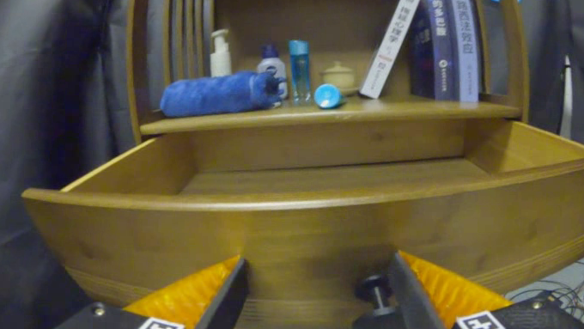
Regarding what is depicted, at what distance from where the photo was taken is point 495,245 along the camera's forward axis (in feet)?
0.452

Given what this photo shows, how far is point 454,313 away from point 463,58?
17.22 inches

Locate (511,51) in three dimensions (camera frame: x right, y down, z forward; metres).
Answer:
(0.303, -0.180, 0.273)

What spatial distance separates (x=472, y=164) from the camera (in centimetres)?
40.6

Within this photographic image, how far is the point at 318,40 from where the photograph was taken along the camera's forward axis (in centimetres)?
60.2

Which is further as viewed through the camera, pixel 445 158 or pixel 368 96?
pixel 368 96

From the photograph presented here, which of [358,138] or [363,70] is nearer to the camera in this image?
[358,138]

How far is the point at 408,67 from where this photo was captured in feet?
1.917

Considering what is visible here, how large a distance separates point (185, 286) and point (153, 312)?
0.025 metres

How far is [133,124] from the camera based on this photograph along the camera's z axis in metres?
0.336

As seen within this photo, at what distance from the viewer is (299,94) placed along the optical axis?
0.570m

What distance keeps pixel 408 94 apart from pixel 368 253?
0.547 meters

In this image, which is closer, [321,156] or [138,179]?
[138,179]

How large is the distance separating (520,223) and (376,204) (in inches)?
4.17

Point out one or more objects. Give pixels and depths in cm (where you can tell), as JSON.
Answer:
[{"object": "small blue-capped bottle", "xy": [273, 66]}, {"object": "rolled blue towel", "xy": [218, 94], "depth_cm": 36.9}, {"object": "white pump bottle", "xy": [221, 54], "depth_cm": 52.9}, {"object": "drawer", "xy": [313, 238], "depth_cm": 13.8}, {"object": "small cream lidded pot", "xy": [338, 76], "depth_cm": 52.5}]

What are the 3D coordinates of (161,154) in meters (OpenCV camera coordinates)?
(-0.177, -0.015, 0.354)

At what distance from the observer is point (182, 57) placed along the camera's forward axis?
44.6cm

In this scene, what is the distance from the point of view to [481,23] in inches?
12.93
